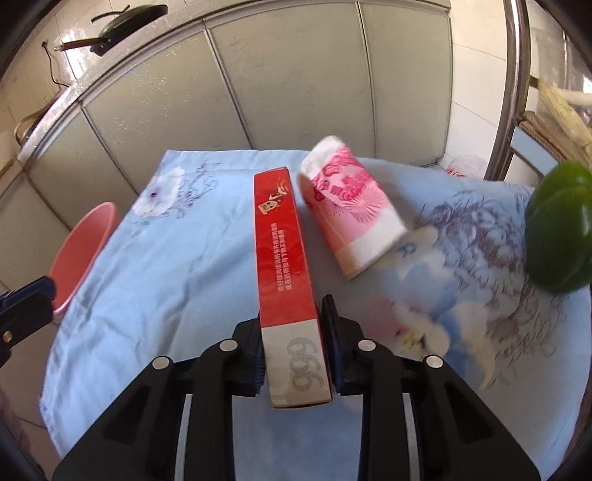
**Question:** distance camera the spot at (397, 71)
In cm, please.
**Answer:** 50.3

**Question:** is the spot at (464, 322) closer than 4.2 cm to the camera
Return a boolean.
**Answer:** false

**Question:** At what distance from the camera does the spot at (323, 246) appear, in cm?
**Answer:** 15.7

**Question:** Quick one: the spot at (450, 339) or the spot at (273, 155), which is farther out from the camera?
**Answer:** spot at (273, 155)

**Question:** What depth would a depth sensor at the camera report for the spot at (278, 276), in cm?
**Answer:** 10.3

**Question:** How far away from the viewer does the spot at (439, 353) sit, in cm?
**Answer:** 9.8

